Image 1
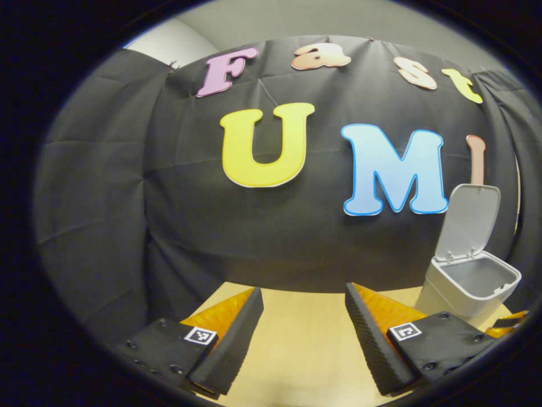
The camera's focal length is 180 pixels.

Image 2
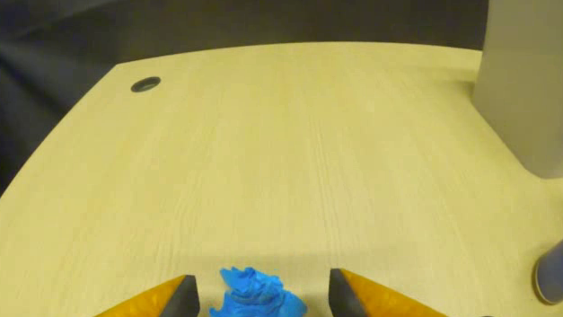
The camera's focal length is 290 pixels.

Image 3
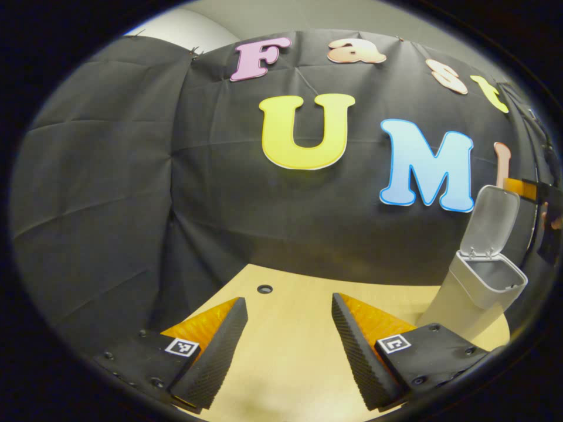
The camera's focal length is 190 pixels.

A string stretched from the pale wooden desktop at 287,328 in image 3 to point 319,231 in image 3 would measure 402 mm.
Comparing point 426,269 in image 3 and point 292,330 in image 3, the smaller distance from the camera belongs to point 292,330 in image 3.
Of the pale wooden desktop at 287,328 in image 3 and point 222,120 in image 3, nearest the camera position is the pale wooden desktop at 287,328 in image 3.
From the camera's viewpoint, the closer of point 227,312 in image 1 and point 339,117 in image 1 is point 227,312 in image 1.
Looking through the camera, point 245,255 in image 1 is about 676 mm away.
